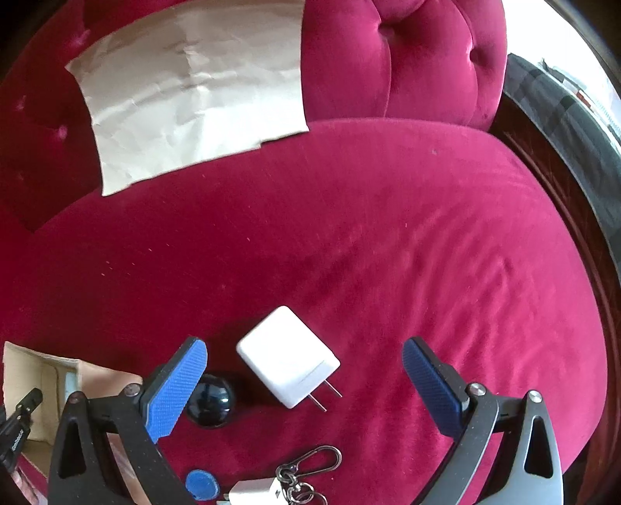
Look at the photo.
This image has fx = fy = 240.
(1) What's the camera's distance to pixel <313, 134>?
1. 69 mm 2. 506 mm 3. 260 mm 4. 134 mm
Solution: 3
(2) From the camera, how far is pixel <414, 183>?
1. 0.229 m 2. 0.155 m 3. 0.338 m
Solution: 1
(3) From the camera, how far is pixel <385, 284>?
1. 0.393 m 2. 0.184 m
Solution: 2
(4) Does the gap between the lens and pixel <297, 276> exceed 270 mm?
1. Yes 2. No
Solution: 2
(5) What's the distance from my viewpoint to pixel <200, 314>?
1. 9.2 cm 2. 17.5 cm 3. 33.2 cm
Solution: 2
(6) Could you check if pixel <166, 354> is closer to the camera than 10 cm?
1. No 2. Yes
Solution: 1
